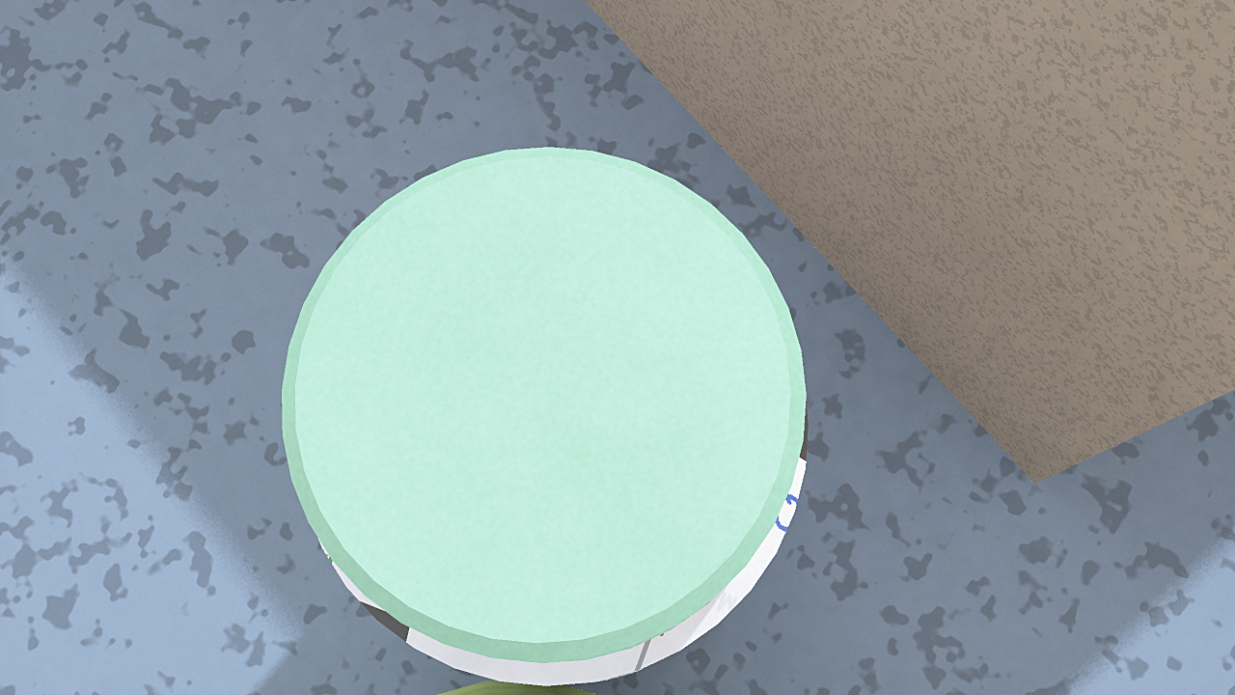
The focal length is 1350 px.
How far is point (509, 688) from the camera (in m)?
0.25
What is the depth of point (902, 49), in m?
0.21
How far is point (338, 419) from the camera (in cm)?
15.3
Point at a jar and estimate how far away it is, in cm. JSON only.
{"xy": [546, 415], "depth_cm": 15.2}
